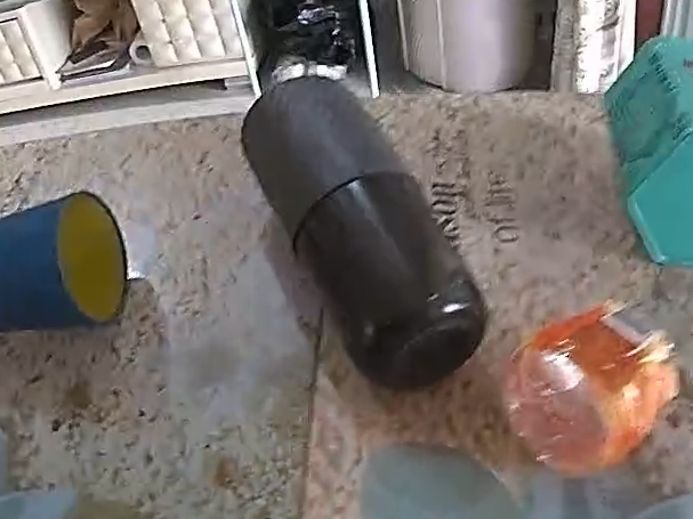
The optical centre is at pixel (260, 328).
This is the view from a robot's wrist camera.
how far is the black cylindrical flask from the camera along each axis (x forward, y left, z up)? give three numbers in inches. 12.4, -1.6, 1.6
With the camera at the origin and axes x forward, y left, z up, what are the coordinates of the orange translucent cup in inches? 9.9, -5.0, -0.7
